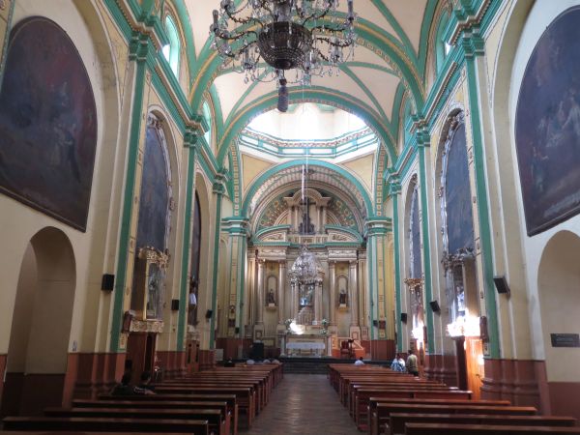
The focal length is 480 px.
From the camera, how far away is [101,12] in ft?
27.9

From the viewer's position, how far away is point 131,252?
9.20 metres

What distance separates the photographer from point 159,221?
1200 cm

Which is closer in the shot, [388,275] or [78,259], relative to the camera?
[78,259]

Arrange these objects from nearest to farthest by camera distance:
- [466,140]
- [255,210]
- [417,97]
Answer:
[466,140]
[417,97]
[255,210]

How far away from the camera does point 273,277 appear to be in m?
30.0

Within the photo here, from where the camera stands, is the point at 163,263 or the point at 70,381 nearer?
the point at 70,381

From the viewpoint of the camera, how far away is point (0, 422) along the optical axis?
7254 mm

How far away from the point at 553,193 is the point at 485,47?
3735mm

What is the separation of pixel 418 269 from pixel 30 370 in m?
11.3

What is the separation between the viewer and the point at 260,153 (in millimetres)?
25750

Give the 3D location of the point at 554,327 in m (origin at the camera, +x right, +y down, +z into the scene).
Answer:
(4.05, 1.68, 7.42)

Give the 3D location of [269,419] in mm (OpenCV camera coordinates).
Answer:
(-383, 3718, 8930)

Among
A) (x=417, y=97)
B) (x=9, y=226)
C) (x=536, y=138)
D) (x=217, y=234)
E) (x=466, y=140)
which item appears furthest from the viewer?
(x=217, y=234)

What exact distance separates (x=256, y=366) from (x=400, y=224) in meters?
7.12

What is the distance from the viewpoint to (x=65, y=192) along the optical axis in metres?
7.56

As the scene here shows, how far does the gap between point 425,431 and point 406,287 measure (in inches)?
525

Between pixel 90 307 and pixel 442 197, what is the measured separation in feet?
28.5

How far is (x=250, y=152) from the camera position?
995 inches

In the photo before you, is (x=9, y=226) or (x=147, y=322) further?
(x=147, y=322)

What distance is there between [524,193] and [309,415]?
570 centimetres

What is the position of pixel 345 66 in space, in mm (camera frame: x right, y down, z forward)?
(1909, -5196, 16625)

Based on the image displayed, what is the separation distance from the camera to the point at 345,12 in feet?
43.6
